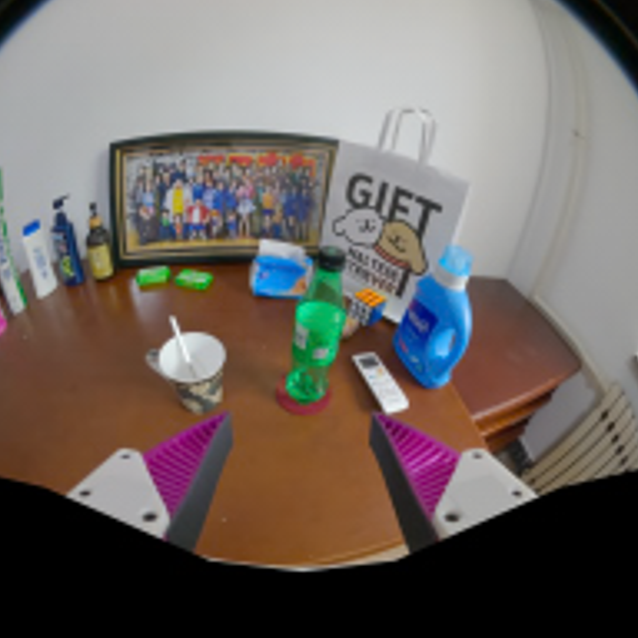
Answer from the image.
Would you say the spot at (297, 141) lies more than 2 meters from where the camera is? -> No
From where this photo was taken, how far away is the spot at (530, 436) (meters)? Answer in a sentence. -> The estimated depth of the spot at (530, 436) from the camera is 0.991 meters.
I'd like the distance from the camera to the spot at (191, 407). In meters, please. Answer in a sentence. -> The z-distance from the camera to the spot at (191, 407) is 0.383 meters.
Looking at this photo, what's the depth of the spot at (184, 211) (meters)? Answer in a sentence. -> In camera coordinates, the spot at (184, 211) has a depth of 0.654 meters.
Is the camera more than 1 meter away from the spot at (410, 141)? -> No
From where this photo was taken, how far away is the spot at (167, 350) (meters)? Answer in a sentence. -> The depth at the spot at (167, 350) is 0.372 meters.
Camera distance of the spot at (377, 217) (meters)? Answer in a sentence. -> The depth at the spot at (377, 217) is 0.579 meters.
